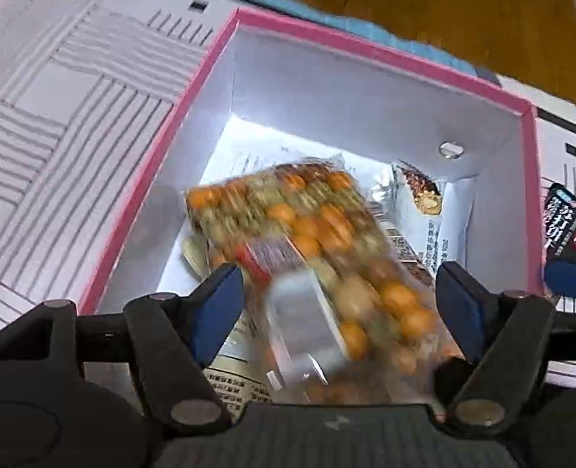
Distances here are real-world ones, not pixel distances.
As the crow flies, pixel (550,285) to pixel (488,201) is 4 inches.
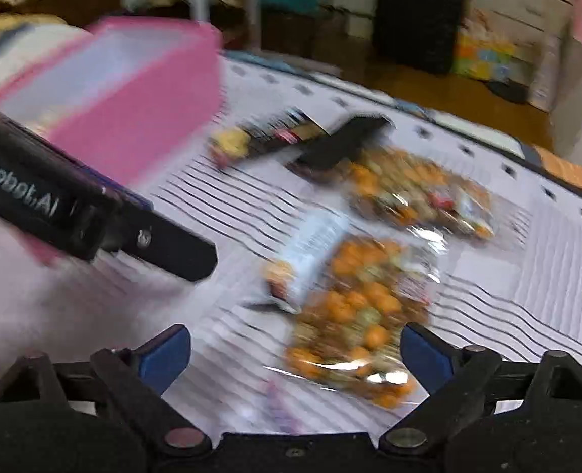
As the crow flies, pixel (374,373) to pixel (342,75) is 53 inches.
